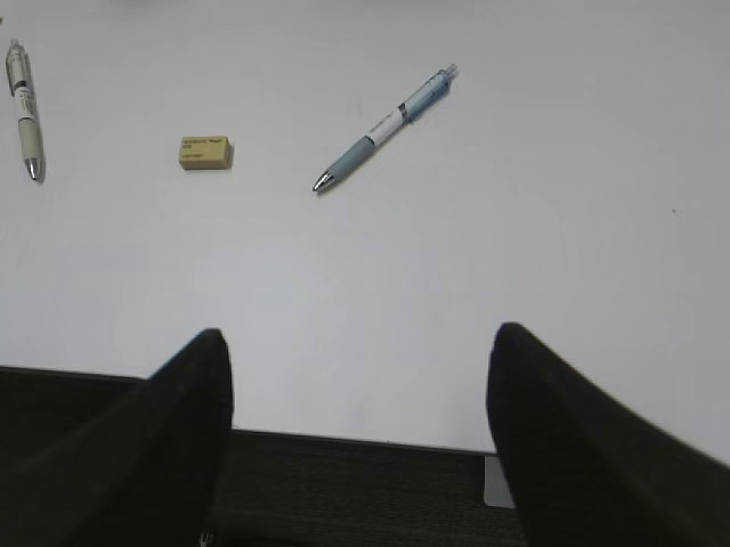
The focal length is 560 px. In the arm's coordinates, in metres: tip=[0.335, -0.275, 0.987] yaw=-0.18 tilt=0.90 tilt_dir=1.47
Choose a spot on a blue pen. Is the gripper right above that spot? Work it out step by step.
Blue pen: pixel (386, 125)
Going straight down, the gripper lands at: (406, 518)
Offset right in the image ~ 0.003 m
Offset up in the image ~ 0.223 m
Image right, in the arm's axes = (cos(yaw), sin(yaw)) = (cos(-0.18), sin(-0.18)) = (0.984, -0.179)
Image up, in the arm's axes = (-sin(yaw), cos(yaw)) = (0.179, 0.984)
Move = offset right * image right + offset up * image up = 0.003 * (0.984, -0.179) + 0.223 * (0.179, 0.984) = (0.043, 0.219) m
New position = tip + move = (0.335, -0.275) + (0.043, 0.219) = (0.378, -0.056) m
Distance to move = sqrt(0.043**2 + 0.219**2) = 0.223 m
Lined up (within 0.02 m)? 0.223 >= 0.02, so no
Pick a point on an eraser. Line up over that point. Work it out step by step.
Eraser: pixel (207, 152)
Going straight down, the gripper lands at: (406, 518)
Offset right in the image ~ -0.120 m
Offset up in the image ~ 0.206 m
Image right, in the arm's axes = (cos(yaw), sin(yaw)) = (cos(-0.18), sin(-0.18)) = (0.984, -0.179)
Image up, in the arm's axes = (-sin(yaw), cos(yaw)) = (0.179, 0.984)
Move = offset right * image right + offset up * image up = -0.120 * (0.984, -0.179) + 0.206 * (0.179, 0.984) = (-0.081, 0.224) m
New position = tip + move = (0.335, -0.275) + (-0.081, 0.224) = (0.254, -0.051) m
Distance to move = sqrt((-0.081)**2 + 0.224**2) = 0.238 m
Lined up before moving (within 0.02 m)? 0.238 >= 0.02, so no
